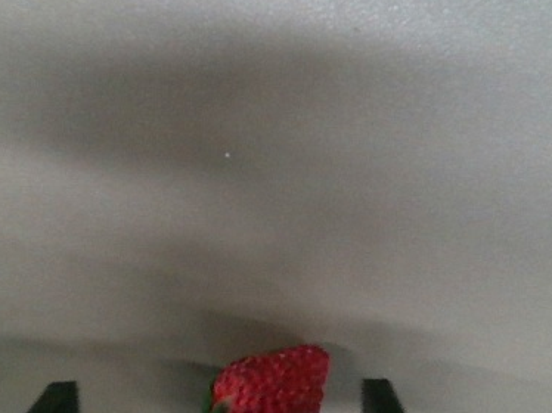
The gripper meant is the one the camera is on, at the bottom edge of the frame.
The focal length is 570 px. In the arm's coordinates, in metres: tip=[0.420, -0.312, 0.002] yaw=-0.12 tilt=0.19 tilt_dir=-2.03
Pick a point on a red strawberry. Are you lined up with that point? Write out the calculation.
Red strawberry: pixel (263, 401)
Going straight down, the gripper lands at: (221, 401)
Gap right in the image ≈ 0.012 m
Gap up in the image ≈ 0.007 m
Image right, in the arm's axes = (cos(yaw), sin(yaw)) = (cos(-0.12), sin(-0.12)) = (0.993, -0.120)
Image up, in the arm's axes = (-sin(yaw), cos(yaw)) = (0.120, 0.993)
Move = gap right × image right + gap up × image up = 0.012 × (0.993, -0.120) + 0.007 × (0.120, 0.993) = (0.013, 0.006) m
Goal = tip + move = (0.420, -0.312) + (0.013, 0.006) = (0.433, -0.306) m
Length of the move = √(0.013² + 0.006²) = 0.014 m
Lined up (within 0.02 m)? 0.014 < 0.02, so yes
